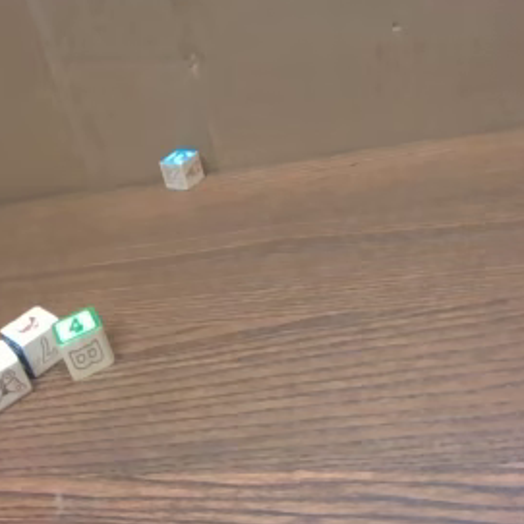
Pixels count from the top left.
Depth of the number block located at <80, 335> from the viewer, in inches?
15.6
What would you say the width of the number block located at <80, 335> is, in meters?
0.028
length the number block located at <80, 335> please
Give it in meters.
0.040
